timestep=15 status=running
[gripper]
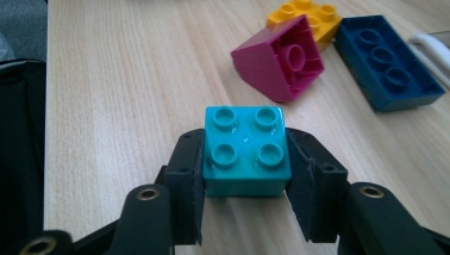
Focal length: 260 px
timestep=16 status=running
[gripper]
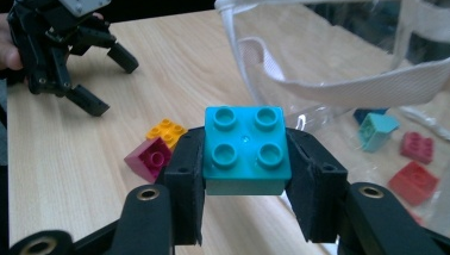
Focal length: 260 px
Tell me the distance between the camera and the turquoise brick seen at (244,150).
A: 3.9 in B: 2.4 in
A

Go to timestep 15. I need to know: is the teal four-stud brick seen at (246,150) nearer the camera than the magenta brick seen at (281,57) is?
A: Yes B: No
A

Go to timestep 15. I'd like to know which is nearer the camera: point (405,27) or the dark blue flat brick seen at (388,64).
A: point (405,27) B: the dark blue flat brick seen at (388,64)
B

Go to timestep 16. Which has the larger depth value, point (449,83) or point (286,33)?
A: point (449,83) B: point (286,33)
B

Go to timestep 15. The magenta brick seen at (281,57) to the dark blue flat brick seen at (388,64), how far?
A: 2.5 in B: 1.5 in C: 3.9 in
A

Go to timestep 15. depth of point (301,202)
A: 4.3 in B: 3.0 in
B

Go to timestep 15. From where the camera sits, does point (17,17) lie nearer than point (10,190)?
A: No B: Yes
A

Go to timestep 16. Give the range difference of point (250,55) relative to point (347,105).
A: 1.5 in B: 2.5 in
B

